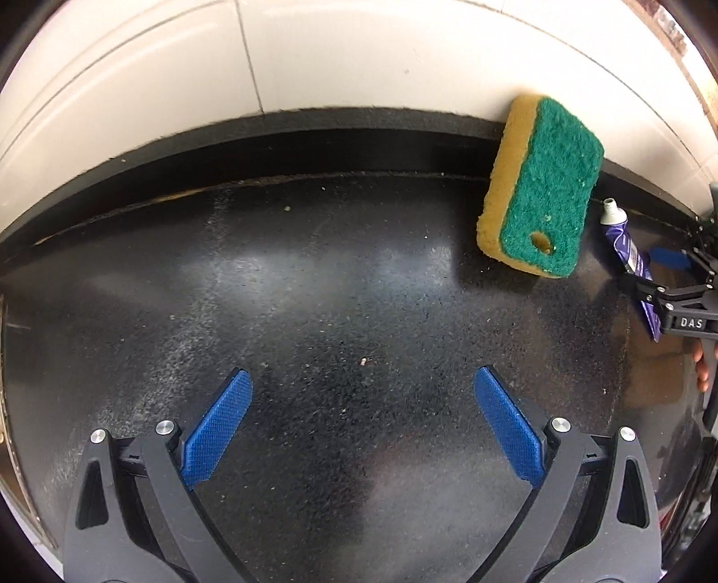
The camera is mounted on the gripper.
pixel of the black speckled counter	[314, 292]
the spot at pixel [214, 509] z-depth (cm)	9.8
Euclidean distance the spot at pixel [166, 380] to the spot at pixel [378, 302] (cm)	12.0
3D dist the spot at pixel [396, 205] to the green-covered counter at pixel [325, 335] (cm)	Green-covered counter not found.
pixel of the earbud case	Not in frame.
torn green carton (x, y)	Can't see any torn green carton.
